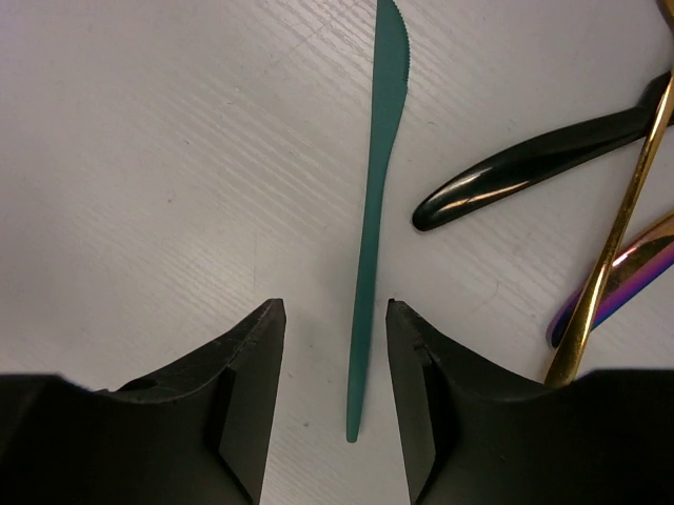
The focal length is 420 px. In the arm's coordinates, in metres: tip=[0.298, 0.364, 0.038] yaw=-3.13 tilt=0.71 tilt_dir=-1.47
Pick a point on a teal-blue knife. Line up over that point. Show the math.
Teal-blue knife: at (369, 263)
Where the gripper would land: (340, 288)
Offset right in the image ≈ 0.012 m
Offset up in the image ≈ 0.011 m
Image right, in the arm's axes = (cos(yaw), sin(yaw)) = (cos(-3.13), sin(-3.13)) = (-1.000, -0.012)
Image up, in the arm's axes = (-sin(yaw), cos(yaw)) = (0.012, -1.000)
Move = offset right × image right + offset up × image up = 0.012 × (-1.000, -0.012) + 0.011 × (0.012, -1.000) = (-0.012, -0.011) m
New position = tip + move = (0.298, 0.364) + (-0.012, -0.011) = (0.286, 0.353) m
Length of the move = √((-0.012)² + (-0.011)²) = 0.016 m
Lined up to begin with (within 0.02 m)? 0.016 < 0.02, so yes
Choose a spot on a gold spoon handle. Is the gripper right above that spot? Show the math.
Gold spoon handle: at (616, 242)
Where the gripper would land: (340, 288)
Offset right in the image ≈ 0.110 m
Offset up in the image ≈ 0.021 m
Image right, in the arm's axes = (cos(yaw), sin(yaw)) = (cos(-3.13), sin(-3.13)) = (-1.000, -0.012)
Image up, in the arm's axes = (-sin(yaw), cos(yaw)) = (0.012, -1.000)
Move = offset right × image right + offset up × image up = 0.110 × (-1.000, -0.012) + 0.021 × (0.012, -1.000) = (-0.110, -0.022) m
New position = tip + move = (0.298, 0.364) + (-0.110, -0.022) = (0.188, 0.342) m
Length of the move = √((-0.110)² + (-0.022)²) = 0.112 m
Lined up (within 0.02 m)? 0.112 ≥ 0.02, so no
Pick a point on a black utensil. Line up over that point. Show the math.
Black utensil: at (527, 169)
Where the gripper would land: (340, 288)
Offset right in the image ≈ 0.074 m
Offset up in the image ≈ 0.049 m
Image right, in the arm's axes = (cos(yaw), sin(yaw)) = (cos(-3.13), sin(-3.13)) = (-1.000, -0.012)
Image up, in the arm's axes = (-sin(yaw), cos(yaw)) = (0.012, -1.000)
Move = offset right × image right + offset up × image up = 0.074 × (-1.000, -0.012) + 0.049 × (0.012, -1.000) = (-0.073, -0.050) m
New position = tip + move = (0.298, 0.364) + (-0.073, -0.050) = (0.225, 0.314) m
Length of the move = √((-0.073)² + (-0.050)²) = 0.088 m
Lined up to begin with (within 0.02 m)? 0.088 ≥ 0.02, so no
